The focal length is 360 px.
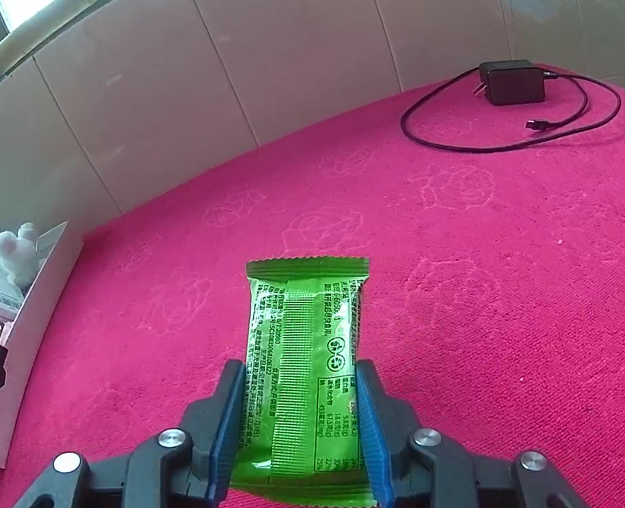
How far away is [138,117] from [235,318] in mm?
298

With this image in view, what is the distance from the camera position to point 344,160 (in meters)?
0.33

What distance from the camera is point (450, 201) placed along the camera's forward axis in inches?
9.22

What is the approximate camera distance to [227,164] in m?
0.42

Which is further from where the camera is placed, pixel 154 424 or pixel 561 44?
pixel 561 44

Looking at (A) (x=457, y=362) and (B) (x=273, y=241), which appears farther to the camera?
(B) (x=273, y=241)

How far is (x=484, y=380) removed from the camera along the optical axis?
13.7 cm

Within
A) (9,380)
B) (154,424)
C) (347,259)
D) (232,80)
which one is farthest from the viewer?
(232,80)

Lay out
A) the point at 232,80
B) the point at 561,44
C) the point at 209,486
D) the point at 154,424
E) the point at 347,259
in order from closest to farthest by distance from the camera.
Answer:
the point at 209,486 → the point at 347,259 → the point at 154,424 → the point at 232,80 → the point at 561,44

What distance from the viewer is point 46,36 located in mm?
299

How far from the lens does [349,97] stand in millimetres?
419

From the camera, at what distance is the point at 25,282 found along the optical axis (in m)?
0.30

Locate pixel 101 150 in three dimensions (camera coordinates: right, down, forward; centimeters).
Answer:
(-25.7, -13.1, 37.7)

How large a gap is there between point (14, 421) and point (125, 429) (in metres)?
0.14

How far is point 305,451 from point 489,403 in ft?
0.28

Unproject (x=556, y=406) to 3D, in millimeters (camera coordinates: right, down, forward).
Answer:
(101, 60, 114)

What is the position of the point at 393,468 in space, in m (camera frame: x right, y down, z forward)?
(0.018, 0.045, 0.065)

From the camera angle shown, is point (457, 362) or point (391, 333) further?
point (391, 333)

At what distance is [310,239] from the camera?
252 mm

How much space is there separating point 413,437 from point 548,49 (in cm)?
62.4

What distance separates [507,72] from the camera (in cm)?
30.0

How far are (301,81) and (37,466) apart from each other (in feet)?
1.50

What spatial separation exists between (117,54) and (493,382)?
0.45 meters
